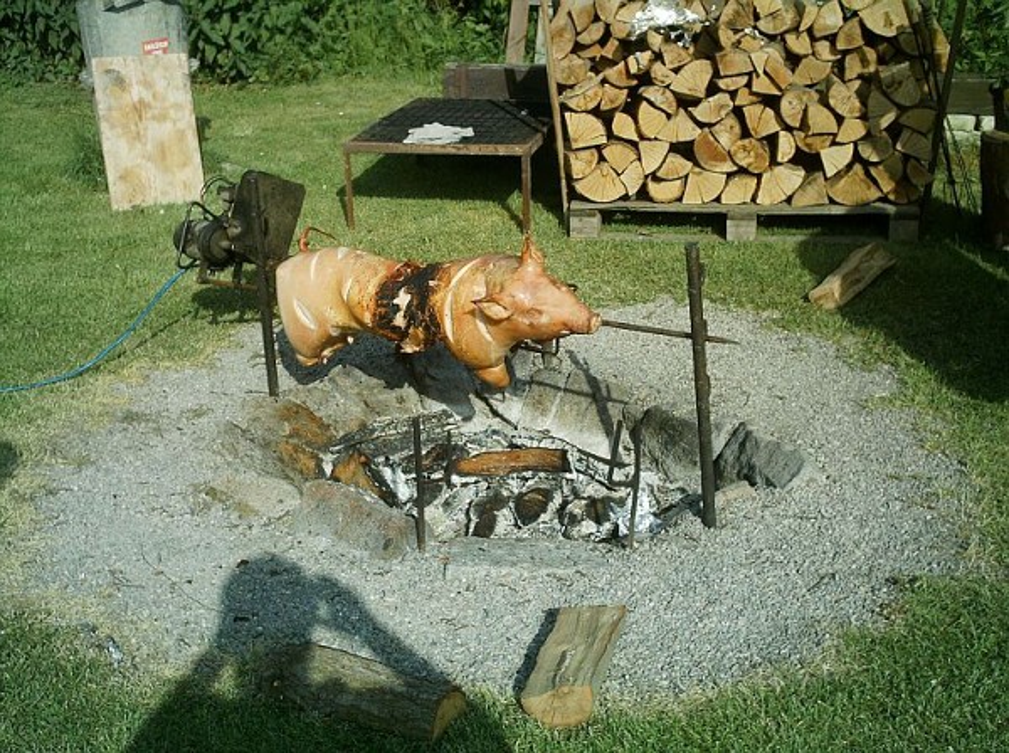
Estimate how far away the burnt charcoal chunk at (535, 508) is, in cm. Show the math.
Edge pixels: (515, 498), (553, 498)
True size ≈ 16.6 cm
Apparent size = 553 - 515 = 38 px
Focal length ≈ 1200 px
Depth = focal length × true size / apparent size = 1200 × 16.6 / 38 = 524.2 cm
